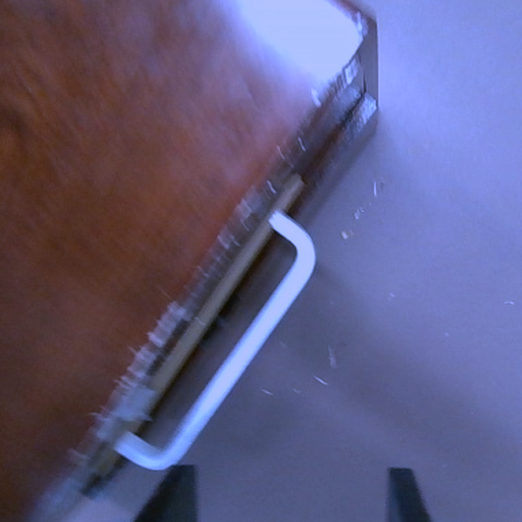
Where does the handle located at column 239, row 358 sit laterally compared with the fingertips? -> 3.4 centimeters to the left
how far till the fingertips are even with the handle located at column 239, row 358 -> 12.1 centimeters
